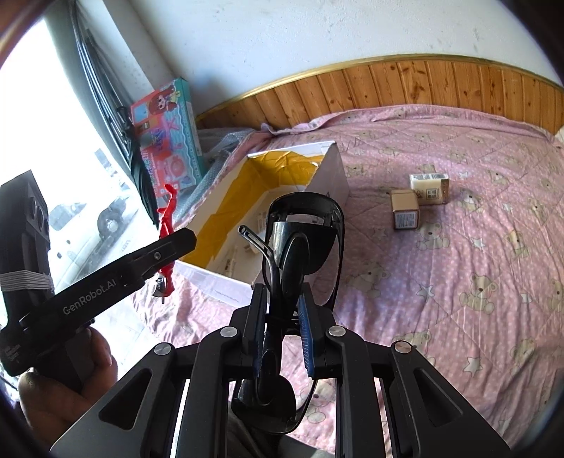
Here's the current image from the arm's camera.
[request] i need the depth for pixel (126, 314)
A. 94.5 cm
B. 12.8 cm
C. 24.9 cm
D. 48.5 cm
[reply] D. 48.5 cm
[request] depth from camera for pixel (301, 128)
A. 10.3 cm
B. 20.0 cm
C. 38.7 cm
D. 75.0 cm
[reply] D. 75.0 cm
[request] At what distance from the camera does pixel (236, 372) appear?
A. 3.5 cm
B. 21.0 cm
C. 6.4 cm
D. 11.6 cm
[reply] C. 6.4 cm
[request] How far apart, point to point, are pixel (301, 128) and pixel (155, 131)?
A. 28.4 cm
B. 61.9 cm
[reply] B. 61.9 cm
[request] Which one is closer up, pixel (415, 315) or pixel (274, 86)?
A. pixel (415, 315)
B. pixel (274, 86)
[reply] A. pixel (415, 315)
